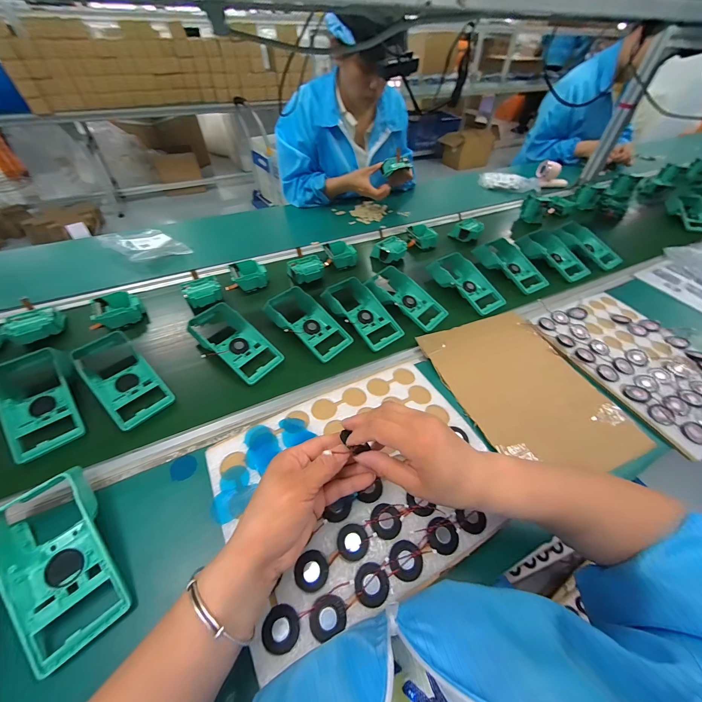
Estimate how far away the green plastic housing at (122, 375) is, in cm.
48.8
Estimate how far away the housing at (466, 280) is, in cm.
68.3
